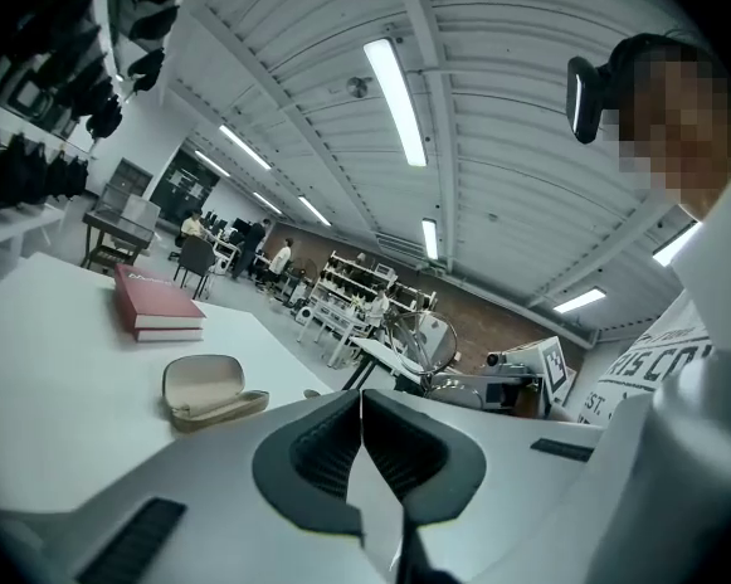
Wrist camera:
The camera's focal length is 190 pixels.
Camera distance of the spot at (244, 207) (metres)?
Roughly 4.335m
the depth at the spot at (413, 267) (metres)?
Roughly 4.555m
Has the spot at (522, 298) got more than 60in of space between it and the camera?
Yep
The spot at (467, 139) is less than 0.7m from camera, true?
Nope
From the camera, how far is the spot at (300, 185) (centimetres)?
Roughly 427.1cm
